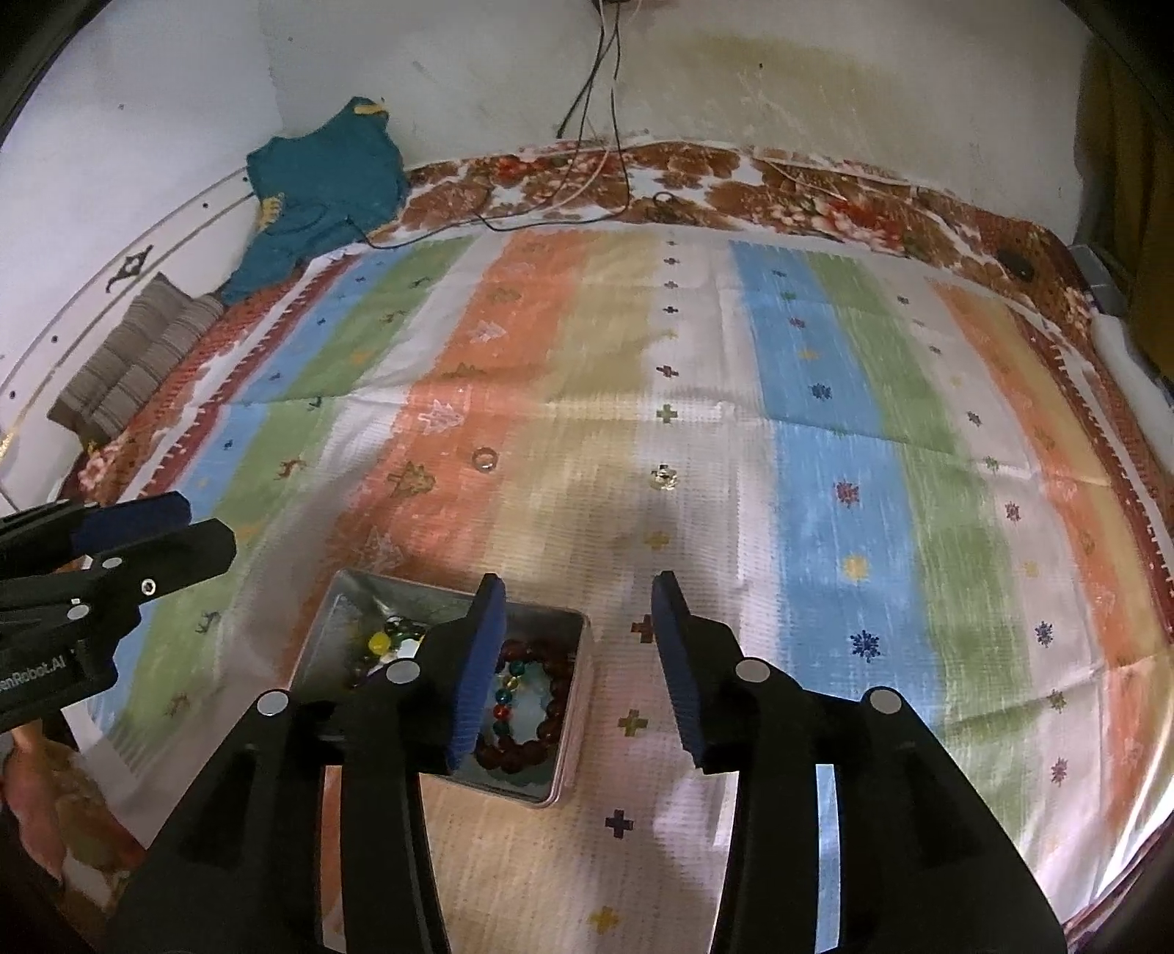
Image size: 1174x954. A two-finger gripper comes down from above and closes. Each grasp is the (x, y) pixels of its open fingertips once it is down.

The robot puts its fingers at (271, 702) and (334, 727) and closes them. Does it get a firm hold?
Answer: No

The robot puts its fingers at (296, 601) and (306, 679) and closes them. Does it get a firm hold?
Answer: No

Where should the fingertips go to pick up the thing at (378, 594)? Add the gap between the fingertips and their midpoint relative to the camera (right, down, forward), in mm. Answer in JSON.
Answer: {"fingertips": [[364, 565], [387, 640]], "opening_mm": 56, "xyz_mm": [-123, 70, 236]}

